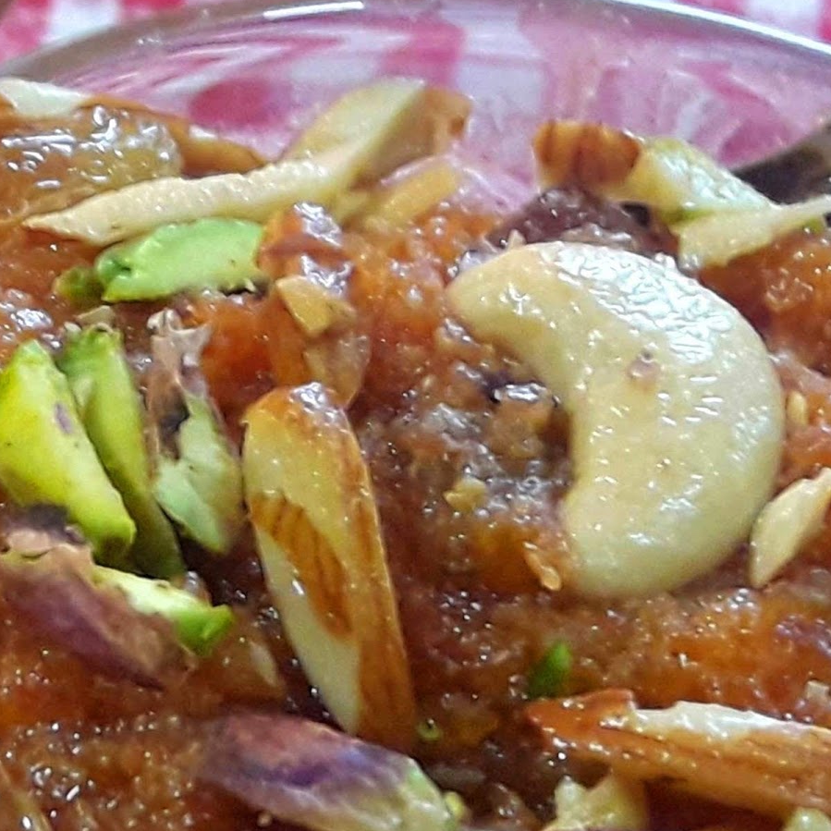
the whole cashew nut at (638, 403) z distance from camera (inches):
6.9
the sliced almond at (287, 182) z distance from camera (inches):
7.5
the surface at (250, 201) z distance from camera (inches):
7.4
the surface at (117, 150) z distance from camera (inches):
7.6
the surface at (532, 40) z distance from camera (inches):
8.4
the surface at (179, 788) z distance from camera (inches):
6.4
